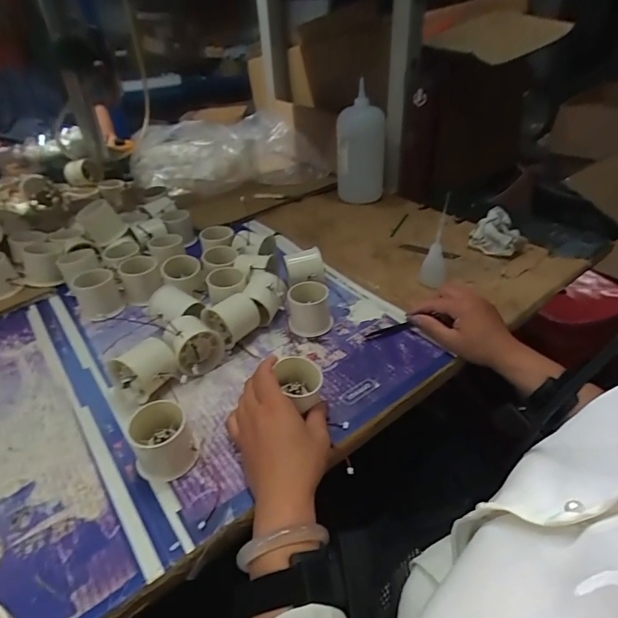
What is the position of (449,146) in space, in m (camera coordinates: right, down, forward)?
(0.320, -0.370, 0.953)

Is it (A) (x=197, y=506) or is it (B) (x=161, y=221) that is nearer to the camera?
(A) (x=197, y=506)

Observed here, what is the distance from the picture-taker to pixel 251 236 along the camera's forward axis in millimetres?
641

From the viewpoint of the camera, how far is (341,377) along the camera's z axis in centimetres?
47.4

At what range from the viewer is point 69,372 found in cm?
49.1

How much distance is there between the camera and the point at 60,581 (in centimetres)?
31.7

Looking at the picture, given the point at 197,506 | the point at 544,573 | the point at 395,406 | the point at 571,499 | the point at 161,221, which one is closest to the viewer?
the point at 544,573

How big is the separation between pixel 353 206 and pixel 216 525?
65.5cm

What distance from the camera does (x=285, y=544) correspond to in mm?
297

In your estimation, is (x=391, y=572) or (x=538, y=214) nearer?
(x=391, y=572)

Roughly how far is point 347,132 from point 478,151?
40.3 centimetres

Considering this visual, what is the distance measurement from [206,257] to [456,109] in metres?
0.654

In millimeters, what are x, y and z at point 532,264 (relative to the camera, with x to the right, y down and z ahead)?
(344, -69, 645)

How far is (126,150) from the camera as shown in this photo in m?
1.143

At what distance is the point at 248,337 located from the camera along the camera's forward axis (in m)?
0.528

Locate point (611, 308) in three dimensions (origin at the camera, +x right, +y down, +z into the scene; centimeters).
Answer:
(68.4, -0.2, 94.7)

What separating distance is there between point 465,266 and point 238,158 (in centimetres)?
59.1

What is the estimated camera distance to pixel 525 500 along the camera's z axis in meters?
0.238

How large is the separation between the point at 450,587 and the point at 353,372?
26.0 centimetres

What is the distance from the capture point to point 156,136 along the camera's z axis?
45.18 inches

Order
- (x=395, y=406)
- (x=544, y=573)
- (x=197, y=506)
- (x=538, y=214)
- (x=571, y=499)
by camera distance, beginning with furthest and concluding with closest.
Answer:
(x=538, y=214)
(x=395, y=406)
(x=197, y=506)
(x=571, y=499)
(x=544, y=573)

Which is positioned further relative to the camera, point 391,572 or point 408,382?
point 408,382

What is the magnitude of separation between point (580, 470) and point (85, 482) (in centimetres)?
39.4
